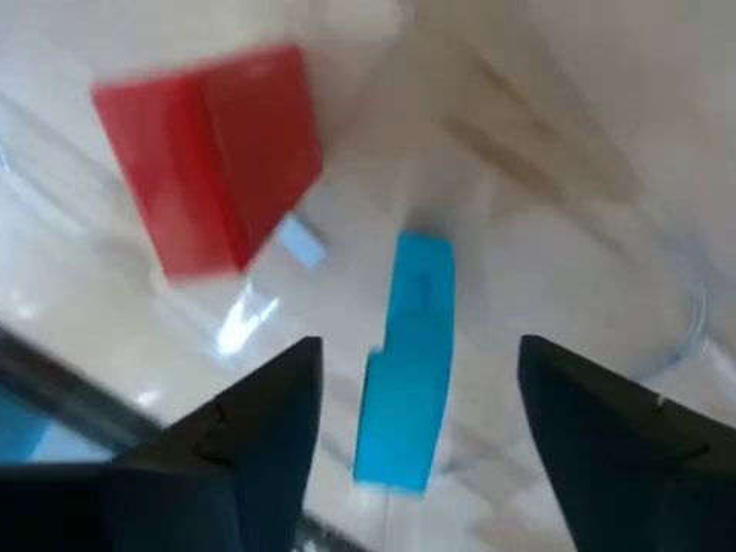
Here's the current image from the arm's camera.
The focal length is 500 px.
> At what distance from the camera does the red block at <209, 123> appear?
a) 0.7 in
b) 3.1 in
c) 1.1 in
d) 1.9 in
b
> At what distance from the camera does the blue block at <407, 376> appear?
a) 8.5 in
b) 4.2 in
b
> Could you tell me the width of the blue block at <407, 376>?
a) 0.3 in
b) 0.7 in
b
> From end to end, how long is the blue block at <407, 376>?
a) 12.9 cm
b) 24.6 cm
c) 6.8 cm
c
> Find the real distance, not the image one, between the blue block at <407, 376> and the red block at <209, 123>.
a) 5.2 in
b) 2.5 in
b
